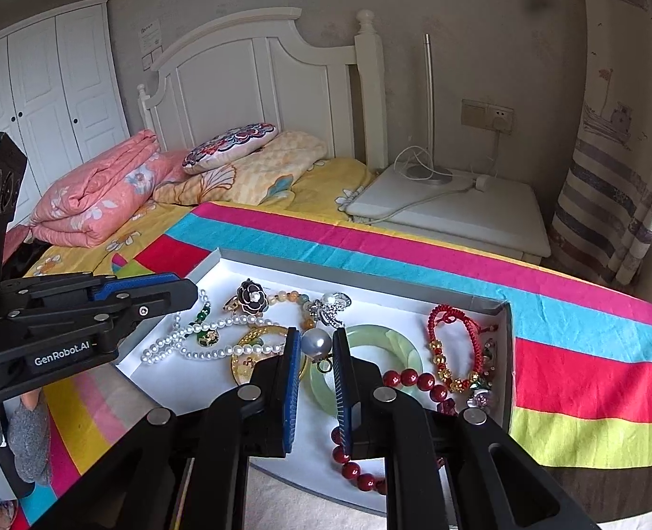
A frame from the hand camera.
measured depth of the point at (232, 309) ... 0.255 m.
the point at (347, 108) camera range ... 0.932 m.
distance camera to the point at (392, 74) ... 0.818 m.
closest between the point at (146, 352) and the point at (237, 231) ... The point at (146, 352).
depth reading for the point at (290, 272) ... 0.279 m.
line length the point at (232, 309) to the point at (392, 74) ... 0.940 m.
